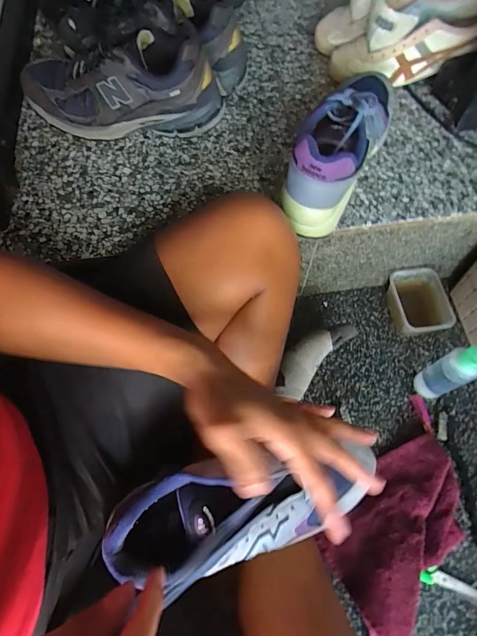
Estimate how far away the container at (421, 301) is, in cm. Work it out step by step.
Edge pixels: (386, 303), (450, 303)
Actual size across the view ≈ 10.6 cm
Size in the image = 450 − 386 = 64 px
Focal length ≈ 370 px
Distance from the camera = focal length × actual size / size in the image = 370 × 10.6 / 64 = 61.3 cm
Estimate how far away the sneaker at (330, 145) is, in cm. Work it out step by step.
Edge pixels: (383, 76), (295, 232)
Actual size across the view ≈ 23.5 cm
Size in the image = √((383 − 295)² + (232 − 76)²) = 179 px
Distance from the camera = focal length × actual size / size in the image = 370 × 23.5 / 179 = 48.6 cm
